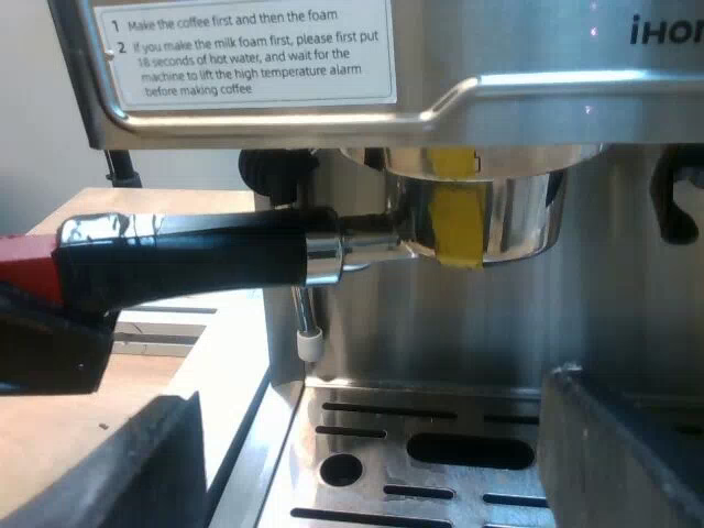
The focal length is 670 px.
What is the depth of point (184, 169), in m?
1.198
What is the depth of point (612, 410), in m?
0.093
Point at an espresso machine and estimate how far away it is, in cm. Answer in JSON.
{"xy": [470, 242], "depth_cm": 21.5}
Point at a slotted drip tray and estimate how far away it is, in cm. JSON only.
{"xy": [402, 459], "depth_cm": 30.2}
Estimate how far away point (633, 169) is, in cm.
27.1
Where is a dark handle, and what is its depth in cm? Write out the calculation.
Position in the image: (116, 270)
Edge pixels: (58, 266), (306, 252)
Span in pixels = √((306 − 58)² + (266 − 252)²) = 248 px
Physical span ≈ 7.4 cm
Depth = focal length × physical span ÷ span in pixels = 670 × 7.4 ÷ 248 = 20.0 cm
